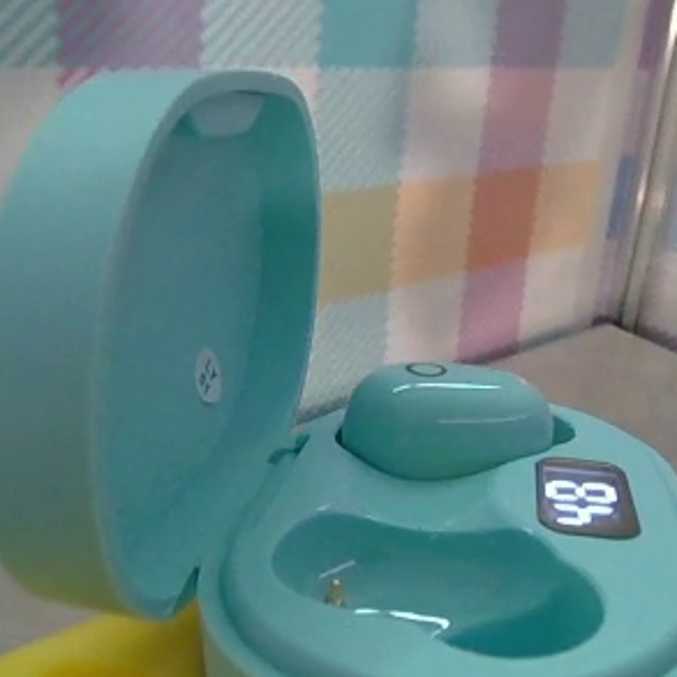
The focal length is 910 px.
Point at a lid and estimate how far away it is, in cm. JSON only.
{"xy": [144, 310], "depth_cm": 6.9}
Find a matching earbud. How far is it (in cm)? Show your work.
Position in the image: (428, 421)
Opposite edges: (447, 363), (447, 477)
Apparent span = 477 - 363 = 114 px
True span ~ 1.1 cm
Distance = focal length * true span / apparent span = 910 * 1.1 / 114 = 8.8 cm
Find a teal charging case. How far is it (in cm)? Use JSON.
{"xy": [454, 583], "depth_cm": 7.1}
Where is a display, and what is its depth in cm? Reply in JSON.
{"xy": [581, 495], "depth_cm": 7.8}
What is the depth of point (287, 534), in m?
0.070
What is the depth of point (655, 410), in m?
0.765
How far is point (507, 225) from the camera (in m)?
0.814
